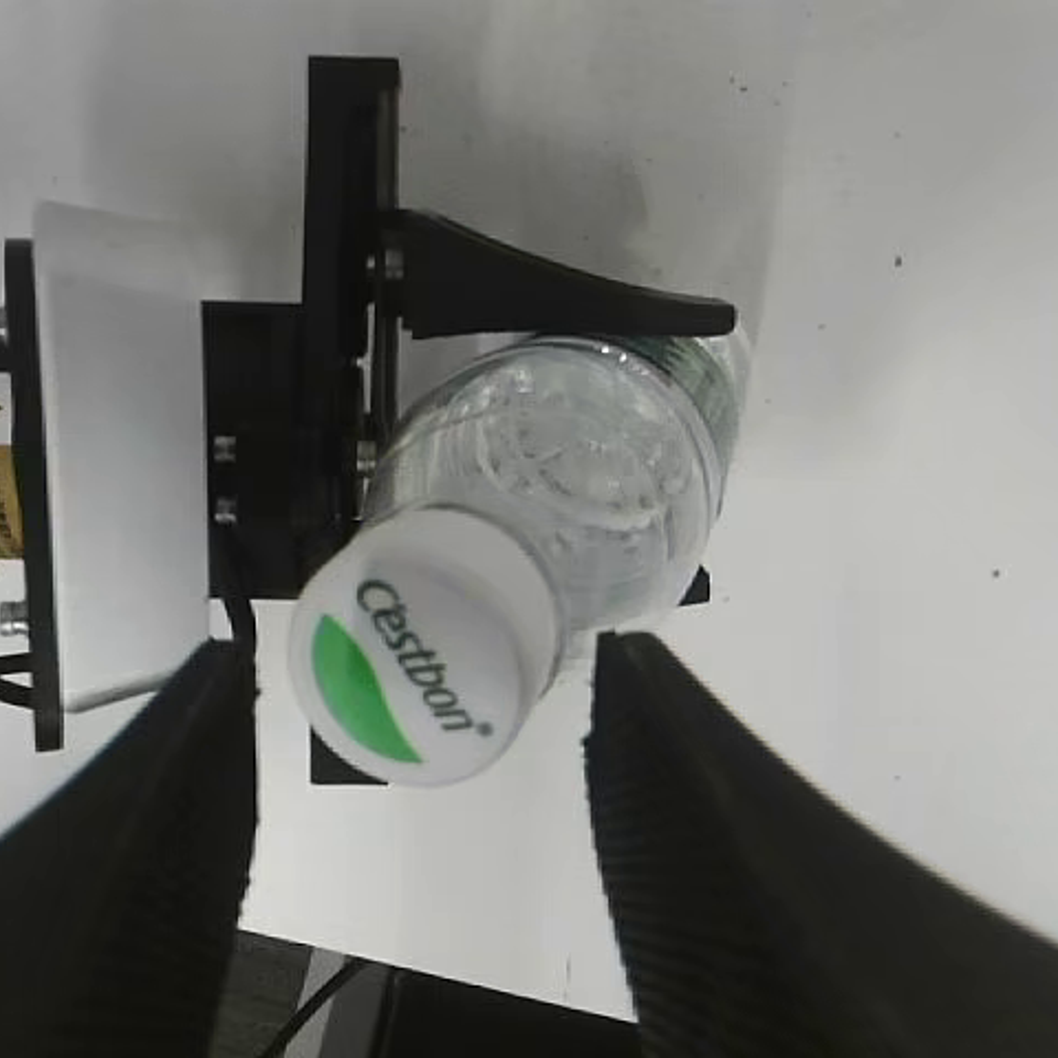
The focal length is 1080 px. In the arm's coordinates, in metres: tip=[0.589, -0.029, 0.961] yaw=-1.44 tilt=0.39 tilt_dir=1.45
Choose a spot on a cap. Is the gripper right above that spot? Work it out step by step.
Cap: at (424, 644)
Spot straight below the gripper: (436, 699)
Error right in the picture ≈ -0.001 m
Error up in the picture ≈ 0.006 m
Picture right, in the arm's axes = (cos(yaw), sin(yaw)) = (cos(-1.44), sin(-1.44)) = (0.130, -0.991)
Picture up, in the arm's axes = (-sin(yaw), cos(yaw)) = (0.991, 0.130)
Move = error right × picture right + error up × picture up = -0.001 × (0.130, -0.991) + 0.006 × (0.991, 0.130) = (0.006, 0.002) m
New position = tip + move = (0.589, -0.029) + (0.006, 0.002) = (0.595, -0.027) m
Distance to move = √(0.006² + 0.002²) = 0.006 m
Lined up (within 0.02 m)? 0.006 < 0.02, so yes
